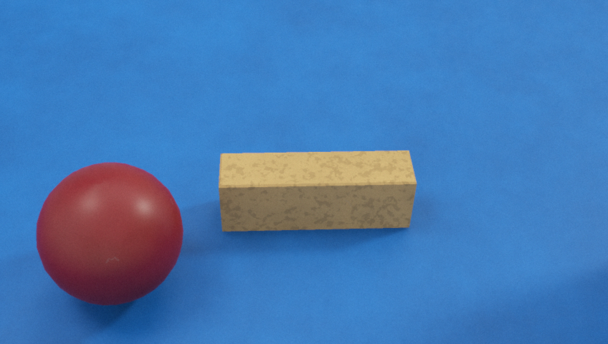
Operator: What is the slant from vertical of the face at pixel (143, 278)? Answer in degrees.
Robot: 0
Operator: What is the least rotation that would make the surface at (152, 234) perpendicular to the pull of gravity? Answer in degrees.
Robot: 63
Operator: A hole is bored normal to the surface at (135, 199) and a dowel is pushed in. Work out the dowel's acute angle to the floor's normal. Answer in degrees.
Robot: 35
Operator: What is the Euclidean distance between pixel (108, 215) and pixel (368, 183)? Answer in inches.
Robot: 4
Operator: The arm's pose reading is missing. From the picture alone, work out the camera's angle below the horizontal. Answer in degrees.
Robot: 43
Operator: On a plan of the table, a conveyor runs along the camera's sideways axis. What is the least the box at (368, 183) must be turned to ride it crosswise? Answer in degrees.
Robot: 86
